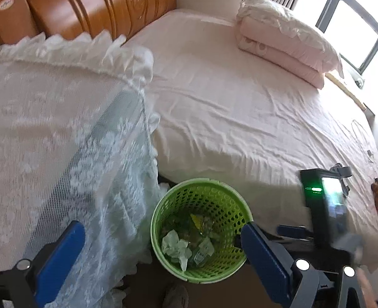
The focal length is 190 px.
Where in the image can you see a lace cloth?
(24,156)

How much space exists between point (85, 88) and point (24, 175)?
0.472ft

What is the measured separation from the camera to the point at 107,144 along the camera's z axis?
0.21 meters

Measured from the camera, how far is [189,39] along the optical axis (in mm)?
981

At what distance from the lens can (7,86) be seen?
22.0 cm

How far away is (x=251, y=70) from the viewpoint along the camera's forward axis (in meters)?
0.93

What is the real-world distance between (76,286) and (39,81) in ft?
1.10

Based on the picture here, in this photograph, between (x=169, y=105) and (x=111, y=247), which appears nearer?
(x=111, y=247)

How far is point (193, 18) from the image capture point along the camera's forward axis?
1.19 metres

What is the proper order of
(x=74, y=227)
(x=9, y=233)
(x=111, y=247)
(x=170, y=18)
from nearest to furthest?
(x=74, y=227) → (x=9, y=233) → (x=111, y=247) → (x=170, y=18)

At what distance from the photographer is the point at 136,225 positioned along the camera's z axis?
40.9 centimetres

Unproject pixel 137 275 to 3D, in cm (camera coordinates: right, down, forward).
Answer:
(-23.0, 57.3, 76.6)

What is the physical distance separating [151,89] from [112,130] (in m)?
0.51

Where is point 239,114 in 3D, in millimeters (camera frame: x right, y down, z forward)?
(195, -150, 712)

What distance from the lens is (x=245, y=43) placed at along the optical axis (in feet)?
3.28

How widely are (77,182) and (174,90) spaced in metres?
0.60

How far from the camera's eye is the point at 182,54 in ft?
2.87

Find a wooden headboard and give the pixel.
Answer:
(90,7)

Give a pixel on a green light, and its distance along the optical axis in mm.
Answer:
(316, 190), 161 mm

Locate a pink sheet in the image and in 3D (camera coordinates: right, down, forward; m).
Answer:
[244, 108], at (0.223, -0.180, 0.738)

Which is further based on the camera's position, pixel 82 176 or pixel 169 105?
pixel 169 105
